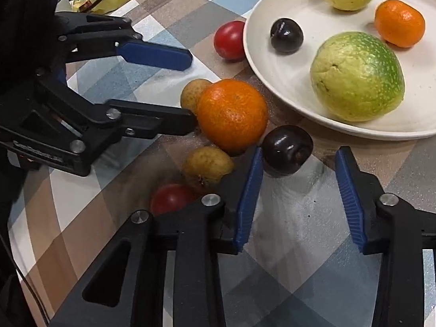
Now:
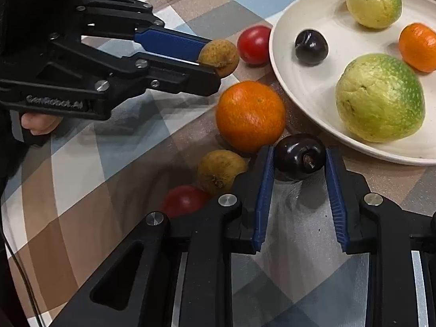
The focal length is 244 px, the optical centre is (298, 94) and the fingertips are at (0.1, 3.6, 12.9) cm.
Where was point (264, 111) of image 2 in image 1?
[243, 107]
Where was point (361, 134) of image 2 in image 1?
[340, 114]
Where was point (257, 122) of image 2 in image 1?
[237, 119]
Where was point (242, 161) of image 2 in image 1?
[227, 157]
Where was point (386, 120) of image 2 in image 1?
[362, 96]
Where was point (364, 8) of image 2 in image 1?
out of view
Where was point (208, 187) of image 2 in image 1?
[195, 186]
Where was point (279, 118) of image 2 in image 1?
[259, 113]
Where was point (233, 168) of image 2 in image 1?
[217, 166]
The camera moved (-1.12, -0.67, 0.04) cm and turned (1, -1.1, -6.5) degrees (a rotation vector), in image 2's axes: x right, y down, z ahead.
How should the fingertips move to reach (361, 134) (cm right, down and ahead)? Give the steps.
Match in image 1: (340, 114)
Lens distortion: small
With the camera's turn undone = (340, 114) rotated by (-1, 1.1, 6.5) degrees = (342, 123)
Parallax in x = 342 - 361 = -19 px
Pixels from centre = 342 - 298 = 44 px
Depth = (focal length * move right - pixels from centre * move ahead) / parallax = (244 * (-1.12) - 44 * 0.04) / (-19) = (-273.28 - 1.76) / (-19) = -275.04 / (-19) = 14.5 cm
Right of the camera ~ 3.9 cm
Down from the camera ~ 2.4 cm
Offset = (right, down, depth) - fingertips = (3.9, 2.4, 14.5) - (0.1, 3.6, 12.9) = (3.8, -1.2, 1.6) cm
Between the fingers? no
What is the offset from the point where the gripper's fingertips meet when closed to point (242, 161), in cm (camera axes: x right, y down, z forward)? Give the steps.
Match in image 1: (227, 157)
Lens distortion: too large to triangulate
Depth by eye ~ 12.9 cm
Right of the camera ~ -3.1 cm
Down from the camera ~ 3.7 cm
Offset = (right, down, depth) - fingertips = (-3.1, 3.7, 12.9) - (0.1, 3.6, 12.9) = (-3.2, 0.1, 0.0) cm
Between the fingers? maybe
